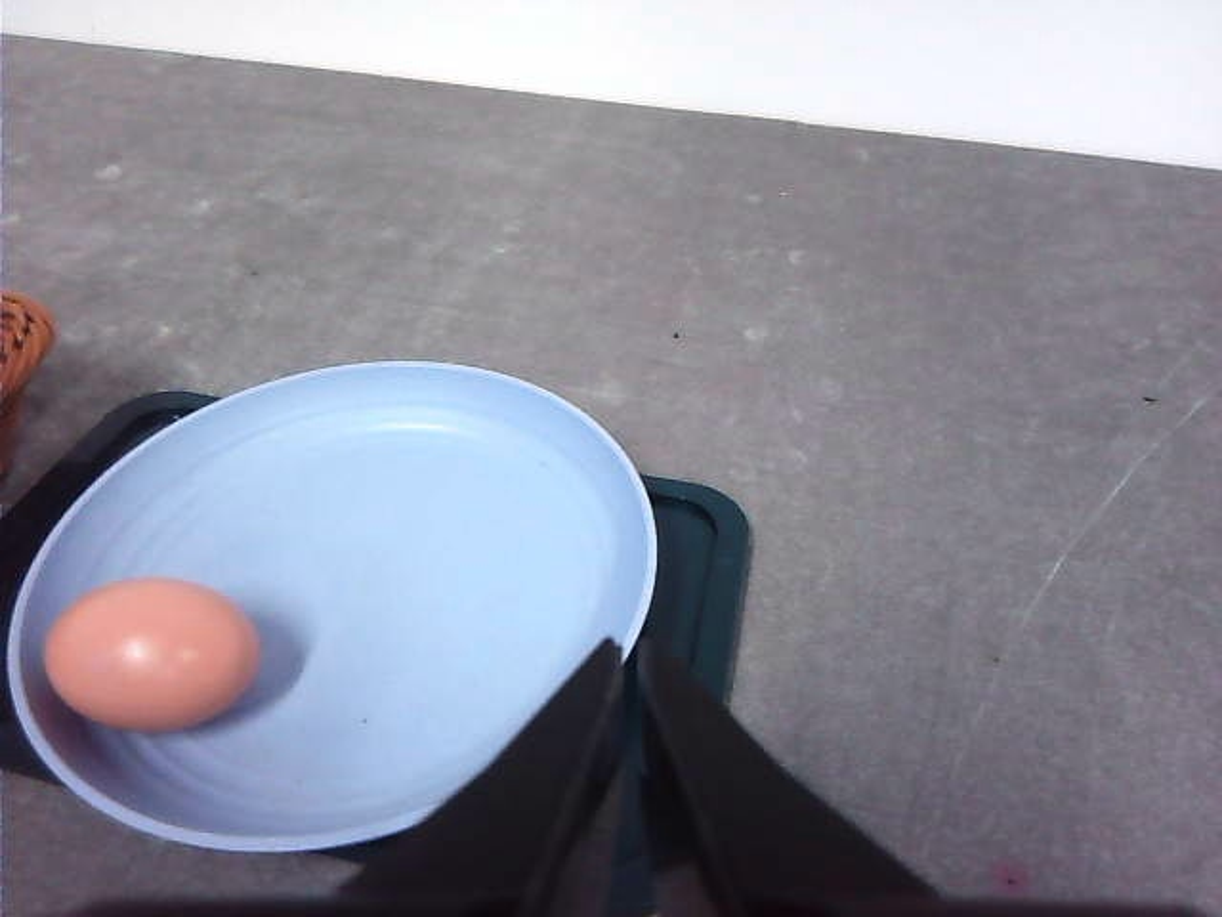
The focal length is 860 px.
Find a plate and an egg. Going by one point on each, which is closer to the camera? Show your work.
Plate: pixel (430, 533), depth ≈ 31.6 cm
Egg: pixel (149, 654), depth ≈ 23.9 cm
Compare the depths: 23.9 < 31.6
Closer to the camera: egg
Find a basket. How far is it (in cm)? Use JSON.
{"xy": [27, 325], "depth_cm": 31.4}
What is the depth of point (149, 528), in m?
0.305
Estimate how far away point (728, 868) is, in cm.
6.9
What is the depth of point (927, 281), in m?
0.478
